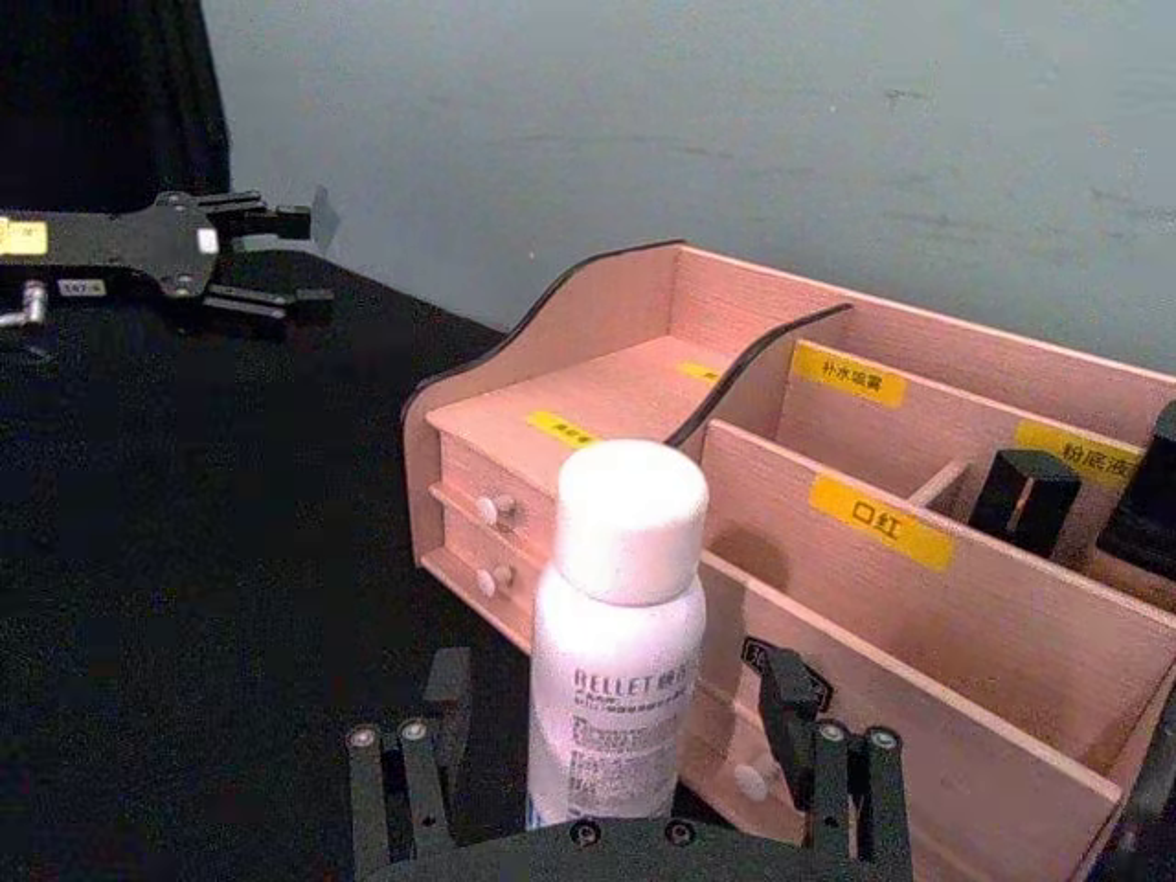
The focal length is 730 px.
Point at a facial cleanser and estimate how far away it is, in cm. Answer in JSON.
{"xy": [614, 644], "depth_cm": 16.4}
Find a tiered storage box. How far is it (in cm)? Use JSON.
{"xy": [607, 397], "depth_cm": 35.2}
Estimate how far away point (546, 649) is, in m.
0.17
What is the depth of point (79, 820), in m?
0.24
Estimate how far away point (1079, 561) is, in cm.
25.9
